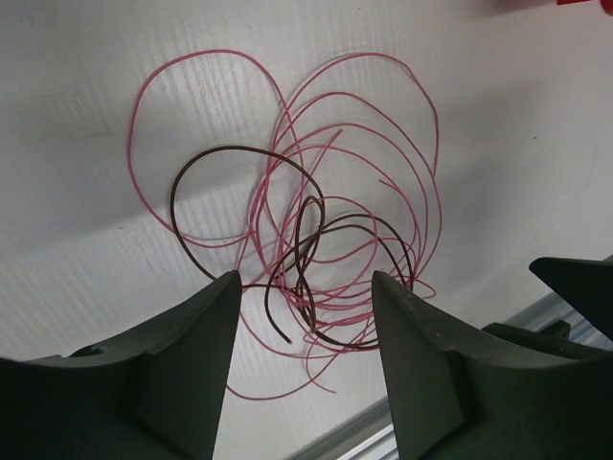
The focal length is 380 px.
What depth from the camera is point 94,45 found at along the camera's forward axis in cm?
14.7

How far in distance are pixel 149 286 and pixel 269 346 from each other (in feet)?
0.292

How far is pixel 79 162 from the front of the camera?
15.9cm

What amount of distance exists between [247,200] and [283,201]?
0.020 meters

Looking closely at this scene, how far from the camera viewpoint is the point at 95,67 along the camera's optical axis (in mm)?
150

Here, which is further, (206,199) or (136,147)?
(206,199)

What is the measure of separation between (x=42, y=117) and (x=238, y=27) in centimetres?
9.0

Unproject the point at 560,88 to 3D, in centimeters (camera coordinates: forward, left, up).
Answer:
(27.8, -18.8, 11.0)

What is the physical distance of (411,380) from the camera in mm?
91

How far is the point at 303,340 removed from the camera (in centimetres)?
25.6

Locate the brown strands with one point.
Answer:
(235, 147)

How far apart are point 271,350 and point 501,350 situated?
0.193m

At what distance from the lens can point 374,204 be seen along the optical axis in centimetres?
23.8

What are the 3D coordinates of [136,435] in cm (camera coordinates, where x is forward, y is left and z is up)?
(6.4, 3.0, -3.4)

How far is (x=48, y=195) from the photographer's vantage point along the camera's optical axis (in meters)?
0.159

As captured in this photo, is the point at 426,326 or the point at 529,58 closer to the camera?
the point at 426,326

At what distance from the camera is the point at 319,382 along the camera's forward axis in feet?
0.919

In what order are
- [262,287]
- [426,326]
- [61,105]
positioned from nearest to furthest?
[426,326] → [61,105] → [262,287]
